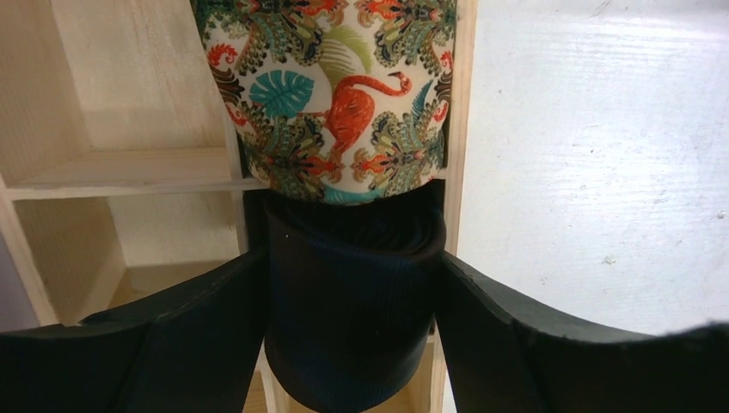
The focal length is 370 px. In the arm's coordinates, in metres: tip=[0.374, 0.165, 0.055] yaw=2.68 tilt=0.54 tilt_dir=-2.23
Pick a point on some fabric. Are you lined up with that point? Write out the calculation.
Fabric: at (355, 254)
Going straight down, the gripper lands at: (349, 253)
Offset right in the image ~ -0.001 m
Offset up in the image ~ 0.021 m
Image right, in the arm's axes = (cos(yaw), sin(yaw)) = (cos(2.68), sin(2.68)) = (-0.895, 0.445)
Image up, in the arm's axes = (-sin(yaw), cos(yaw)) = (-0.445, -0.895)
Move = offset right * image right + offset up * image up = -0.001 * (-0.895, 0.445) + 0.021 * (-0.445, -0.895) = (-0.008, -0.019) m
Target = tip + move = (0.374, 0.165) + (-0.008, -0.019) = (0.366, 0.146) m
Distance to move = sqrt((-0.008)**2 + (-0.019)**2) = 0.021 m
Lined up (within 0.02 m)? 0.021 >= 0.02, so no
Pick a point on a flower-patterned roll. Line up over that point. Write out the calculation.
Flower-patterned roll: at (333, 68)
Going straight down, the gripper lands at: (349, 253)
Offset right in the image ~ -0.006 m
Offset up in the image ~ 0.068 m
Image right, in the arm's axes = (cos(yaw), sin(yaw)) = (cos(2.68), sin(2.68)) = (-0.895, 0.445)
Image up, in the arm's axes = (-sin(yaw), cos(yaw)) = (-0.445, -0.895)
Move = offset right * image right + offset up * image up = -0.006 * (-0.895, 0.445) + 0.068 * (-0.445, -0.895) = (-0.025, -0.064) m
Target = tip + move = (0.374, 0.165) + (-0.025, -0.064) = (0.349, 0.101) m
Distance to move = sqrt((-0.025)**2 + (-0.064)**2) = 0.069 m
Lined up already (within 0.02 m)? 0.069 >= 0.02, so no
